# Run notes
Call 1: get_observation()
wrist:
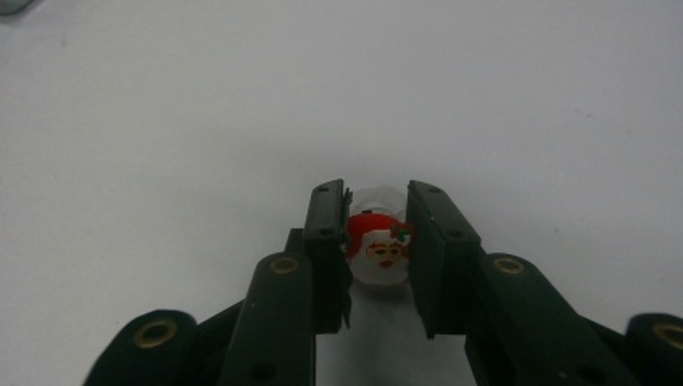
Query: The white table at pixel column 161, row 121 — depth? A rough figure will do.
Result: Its depth is about 6 inches.
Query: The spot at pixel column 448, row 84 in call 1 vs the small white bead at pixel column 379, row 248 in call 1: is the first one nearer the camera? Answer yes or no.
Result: no
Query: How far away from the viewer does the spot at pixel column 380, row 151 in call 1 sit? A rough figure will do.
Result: About 5 inches from the camera.
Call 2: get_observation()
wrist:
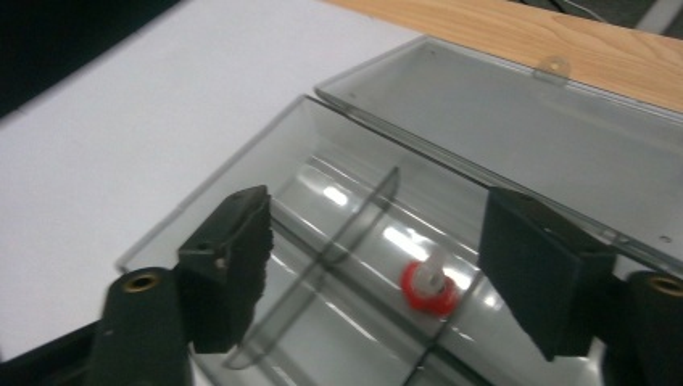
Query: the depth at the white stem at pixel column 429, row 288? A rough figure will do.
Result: It's about 7 inches away.
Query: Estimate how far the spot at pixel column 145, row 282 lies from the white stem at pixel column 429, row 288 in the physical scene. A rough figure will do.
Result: It's about 5 inches.
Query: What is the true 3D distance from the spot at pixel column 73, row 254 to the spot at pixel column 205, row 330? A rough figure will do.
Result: About 8 inches.
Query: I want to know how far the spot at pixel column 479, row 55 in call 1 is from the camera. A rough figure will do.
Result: I'd say 6 inches.
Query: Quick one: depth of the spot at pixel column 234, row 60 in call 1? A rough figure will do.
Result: 6 inches from the camera.
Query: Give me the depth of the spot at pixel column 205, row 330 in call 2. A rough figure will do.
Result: Estimated at 3 inches.
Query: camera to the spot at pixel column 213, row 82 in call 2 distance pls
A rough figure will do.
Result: Its depth is about 11 inches.
